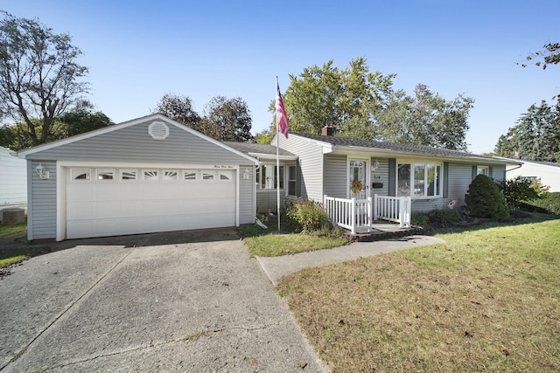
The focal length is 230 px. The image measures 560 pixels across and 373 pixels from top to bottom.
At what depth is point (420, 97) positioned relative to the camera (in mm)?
27438

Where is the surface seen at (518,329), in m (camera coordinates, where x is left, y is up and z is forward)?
(-2.84, -1.71, 2.72)

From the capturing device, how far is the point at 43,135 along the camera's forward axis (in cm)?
1952

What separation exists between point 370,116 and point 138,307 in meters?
29.5

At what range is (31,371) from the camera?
2176 mm

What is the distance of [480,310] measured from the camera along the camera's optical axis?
3.16 metres

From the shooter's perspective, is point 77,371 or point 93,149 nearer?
point 77,371

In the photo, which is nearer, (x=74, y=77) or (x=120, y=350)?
(x=120, y=350)

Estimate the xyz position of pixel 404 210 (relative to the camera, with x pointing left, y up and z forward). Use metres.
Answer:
(-4.24, -0.80, 7.78)

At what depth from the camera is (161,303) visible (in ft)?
11.2

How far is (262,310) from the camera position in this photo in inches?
127

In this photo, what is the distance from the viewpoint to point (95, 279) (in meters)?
4.23

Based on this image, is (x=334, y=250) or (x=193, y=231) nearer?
(x=334, y=250)

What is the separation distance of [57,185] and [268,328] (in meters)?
7.44

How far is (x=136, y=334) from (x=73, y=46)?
93.8 ft

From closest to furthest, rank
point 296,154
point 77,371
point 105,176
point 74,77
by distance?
1. point 77,371
2. point 105,176
3. point 296,154
4. point 74,77

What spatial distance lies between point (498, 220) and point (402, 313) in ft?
35.0

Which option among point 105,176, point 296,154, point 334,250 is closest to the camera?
point 334,250

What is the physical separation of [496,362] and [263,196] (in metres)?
9.54

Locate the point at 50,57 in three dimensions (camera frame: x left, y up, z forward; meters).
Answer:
(19.80, 11.16, 19.70)

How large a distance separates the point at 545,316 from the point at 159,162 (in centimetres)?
893

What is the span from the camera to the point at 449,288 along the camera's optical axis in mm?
3818

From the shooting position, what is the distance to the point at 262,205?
36.7ft
